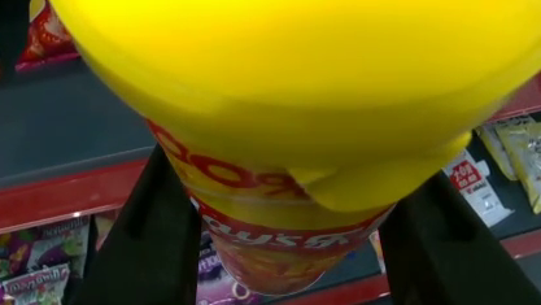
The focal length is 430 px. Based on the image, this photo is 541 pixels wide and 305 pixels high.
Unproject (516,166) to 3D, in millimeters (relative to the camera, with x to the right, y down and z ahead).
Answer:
(471, 27, 828)

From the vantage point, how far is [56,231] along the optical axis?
2.546 feet

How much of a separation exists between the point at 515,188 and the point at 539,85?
0.480 meters

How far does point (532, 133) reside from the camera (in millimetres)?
865

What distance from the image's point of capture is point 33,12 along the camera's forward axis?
1.425 feet

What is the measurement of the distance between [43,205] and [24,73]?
190 millimetres

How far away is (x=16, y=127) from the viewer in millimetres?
393

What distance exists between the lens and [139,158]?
35.4 cm

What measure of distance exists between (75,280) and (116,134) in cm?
44.7

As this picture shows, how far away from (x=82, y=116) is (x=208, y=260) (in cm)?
39.2

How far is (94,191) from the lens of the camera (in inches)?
13.89

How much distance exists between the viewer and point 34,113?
405 mm

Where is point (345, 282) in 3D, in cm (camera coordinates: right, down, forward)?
(12.3, 21.4, 71.3)

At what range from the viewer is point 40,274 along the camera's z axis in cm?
69.9

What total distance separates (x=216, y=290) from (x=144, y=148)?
403mm

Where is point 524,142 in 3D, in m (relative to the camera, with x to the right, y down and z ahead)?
(0.501, -0.021, 0.851)

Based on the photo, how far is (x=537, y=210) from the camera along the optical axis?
78.3cm
